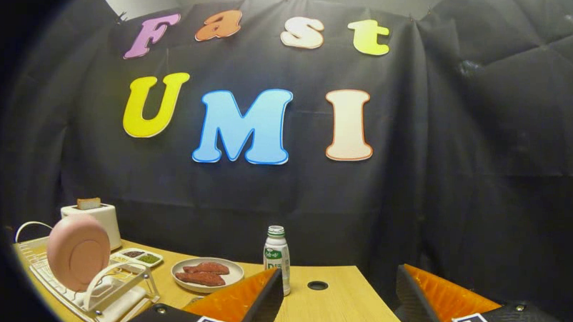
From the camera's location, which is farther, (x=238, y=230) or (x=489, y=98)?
(x=238, y=230)

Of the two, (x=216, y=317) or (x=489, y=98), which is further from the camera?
(x=489, y=98)

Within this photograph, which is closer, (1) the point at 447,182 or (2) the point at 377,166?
(1) the point at 447,182

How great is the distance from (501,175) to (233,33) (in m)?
1.15

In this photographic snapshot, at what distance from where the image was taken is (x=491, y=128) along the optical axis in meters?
0.46

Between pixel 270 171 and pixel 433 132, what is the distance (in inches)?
23.52

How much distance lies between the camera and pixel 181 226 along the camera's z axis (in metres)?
0.77

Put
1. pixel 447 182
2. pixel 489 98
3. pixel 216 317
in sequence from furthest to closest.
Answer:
pixel 447 182
pixel 489 98
pixel 216 317

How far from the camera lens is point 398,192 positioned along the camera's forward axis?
735mm

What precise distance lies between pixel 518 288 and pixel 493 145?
451mm

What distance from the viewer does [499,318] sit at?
39 mm

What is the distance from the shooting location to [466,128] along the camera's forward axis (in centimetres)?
55.7

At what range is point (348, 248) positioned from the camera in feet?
2.40

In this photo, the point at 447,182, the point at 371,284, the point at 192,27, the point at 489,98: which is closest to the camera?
the point at 489,98

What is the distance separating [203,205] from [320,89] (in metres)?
0.63

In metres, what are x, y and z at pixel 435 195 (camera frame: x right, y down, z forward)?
(0.491, 0.128, 0.658)

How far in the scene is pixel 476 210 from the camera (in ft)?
1.56

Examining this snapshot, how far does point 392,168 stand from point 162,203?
85.2 centimetres

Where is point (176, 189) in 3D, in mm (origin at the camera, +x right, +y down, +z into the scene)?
(-406, 107, 785)

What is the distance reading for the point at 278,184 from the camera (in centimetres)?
78.1

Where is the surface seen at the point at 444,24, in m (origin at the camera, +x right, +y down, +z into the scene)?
(0.597, -0.694, 0.656)

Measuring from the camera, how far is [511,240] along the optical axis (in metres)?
0.33

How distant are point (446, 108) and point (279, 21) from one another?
80.9cm
